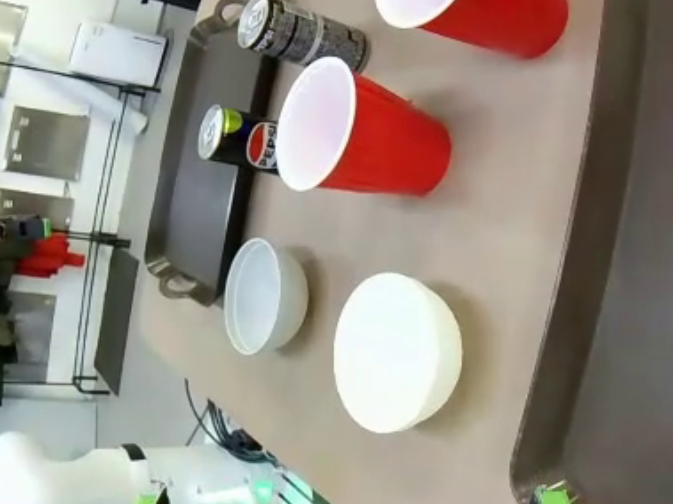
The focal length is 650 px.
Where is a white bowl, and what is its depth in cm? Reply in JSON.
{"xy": [398, 350], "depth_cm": 45.1}
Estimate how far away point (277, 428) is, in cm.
64.9
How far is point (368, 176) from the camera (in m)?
0.438
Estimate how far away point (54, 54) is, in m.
3.462
